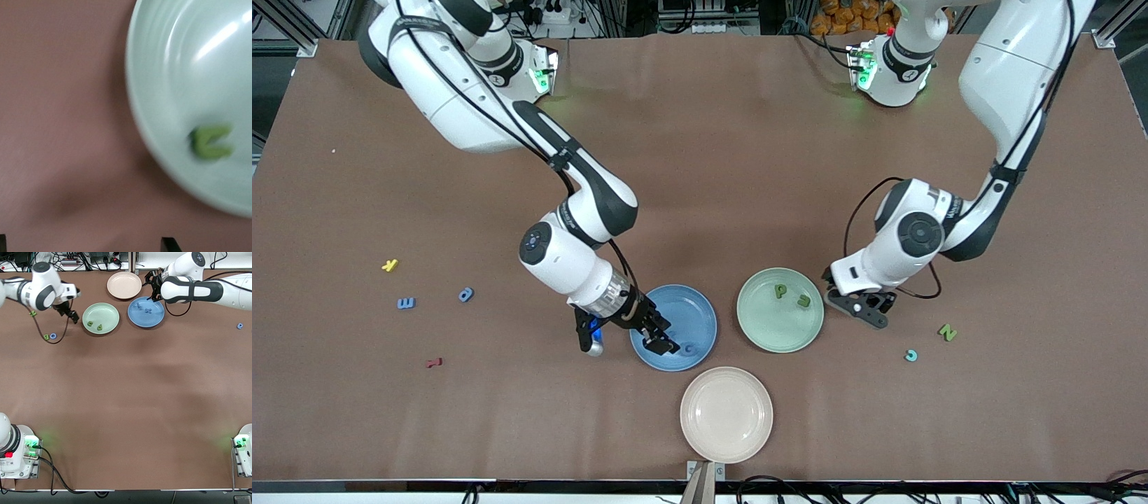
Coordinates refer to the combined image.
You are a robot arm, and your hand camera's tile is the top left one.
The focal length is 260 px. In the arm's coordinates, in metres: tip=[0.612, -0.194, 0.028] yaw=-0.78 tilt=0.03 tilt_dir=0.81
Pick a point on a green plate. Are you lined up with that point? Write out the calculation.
Green plate: at (152, 120)
Where the gripper would land: (86, 229)
Error right in the image ≈ 0.049 m
Error up in the image ≈ 0.082 m
Image right, in the arm's axes = (cos(yaw), sin(yaw)) = (cos(-0.78), sin(-0.78)) = (0.711, -0.703)
Image up, in the arm's axes = (-sin(yaw), cos(yaw)) = (0.703, 0.711)
Move = error right * image right + error up * image up = 0.049 * (0.711, -0.703) + 0.082 * (0.703, 0.711) = (0.092, 0.024) m
Goal = tip + move = (0.612, -0.194) + (0.092, 0.024) = (0.704, -0.170) m
Length of the move = sqrt(0.092^2 + 0.024^2) = 0.095 m
Lined up (within 0.02 m)? 0.095 >= 0.02, so no
